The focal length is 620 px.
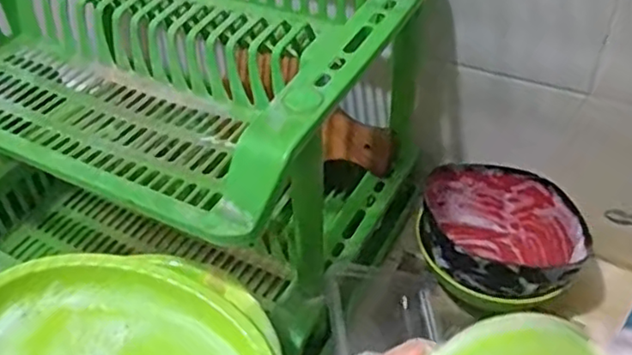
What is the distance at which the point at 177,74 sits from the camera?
2.122 ft

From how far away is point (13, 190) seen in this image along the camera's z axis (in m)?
0.798

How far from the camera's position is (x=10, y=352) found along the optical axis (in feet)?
1.569

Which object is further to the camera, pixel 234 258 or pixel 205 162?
pixel 234 258

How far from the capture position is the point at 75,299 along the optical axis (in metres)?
0.519

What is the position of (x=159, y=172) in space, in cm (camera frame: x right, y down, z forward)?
(-13.9, -0.4, 54.4)

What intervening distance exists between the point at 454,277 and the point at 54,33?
20.71 inches

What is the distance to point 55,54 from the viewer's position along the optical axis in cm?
70.3

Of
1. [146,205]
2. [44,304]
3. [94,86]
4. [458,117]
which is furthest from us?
[458,117]

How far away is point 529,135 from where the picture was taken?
0.722m

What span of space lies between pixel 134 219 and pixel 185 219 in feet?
1.417

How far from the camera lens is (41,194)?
83.7cm

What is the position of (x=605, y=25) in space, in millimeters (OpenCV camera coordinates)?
(278, -147, 608)

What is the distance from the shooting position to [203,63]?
634mm

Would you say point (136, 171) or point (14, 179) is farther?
point (14, 179)

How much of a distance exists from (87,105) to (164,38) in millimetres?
108

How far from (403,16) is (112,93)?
314 millimetres

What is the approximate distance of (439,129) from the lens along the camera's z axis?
753 millimetres

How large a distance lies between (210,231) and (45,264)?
0.173m

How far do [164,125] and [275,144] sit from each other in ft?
0.698

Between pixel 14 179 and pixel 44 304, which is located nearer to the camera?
pixel 44 304

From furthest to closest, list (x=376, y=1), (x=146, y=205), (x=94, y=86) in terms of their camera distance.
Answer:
1. (x=94, y=86)
2. (x=376, y=1)
3. (x=146, y=205)

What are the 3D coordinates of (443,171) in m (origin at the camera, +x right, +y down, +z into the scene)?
(0.154, -0.008, 0.768)
